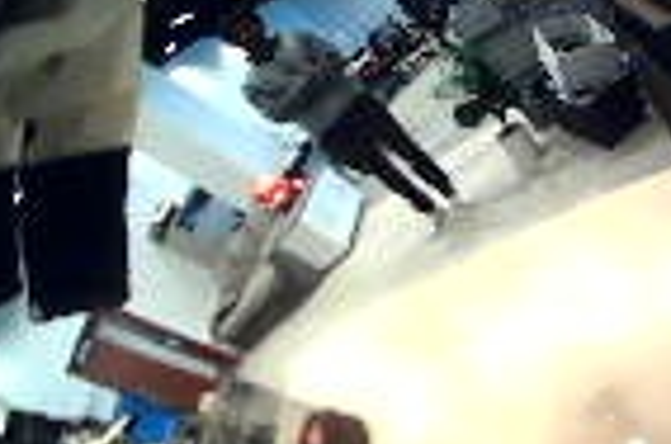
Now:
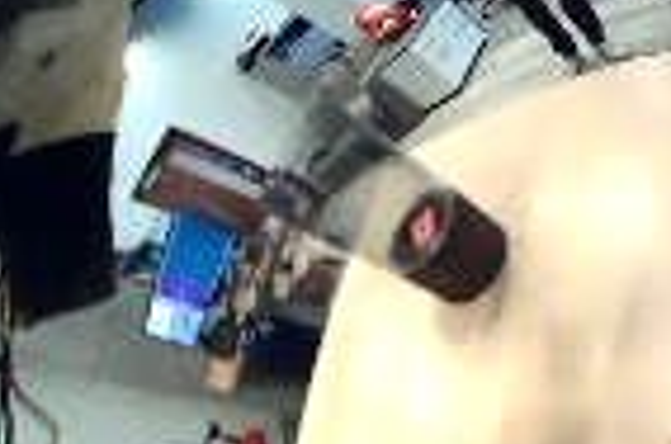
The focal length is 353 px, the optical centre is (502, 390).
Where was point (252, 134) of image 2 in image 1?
[172, 302]
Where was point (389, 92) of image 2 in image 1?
[289, 258]
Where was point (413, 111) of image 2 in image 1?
[311, 271]
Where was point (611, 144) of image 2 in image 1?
[418, 357]
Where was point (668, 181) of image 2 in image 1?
[445, 383]
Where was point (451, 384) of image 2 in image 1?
out of view
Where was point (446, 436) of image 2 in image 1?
out of view
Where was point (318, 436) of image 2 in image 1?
out of view
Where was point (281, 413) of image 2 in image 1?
out of view
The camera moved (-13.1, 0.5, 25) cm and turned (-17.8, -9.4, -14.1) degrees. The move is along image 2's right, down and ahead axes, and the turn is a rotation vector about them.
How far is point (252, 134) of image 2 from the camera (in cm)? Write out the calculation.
In image 1: (172, 302)
Lens distortion: too large to triangulate
Estimated depth ≈ 274.1 cm
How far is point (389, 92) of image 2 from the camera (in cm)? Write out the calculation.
In image 1: (289, 258)
Lens distortion: too large to triangulate
Estimated depth ≈ 210.0 cm
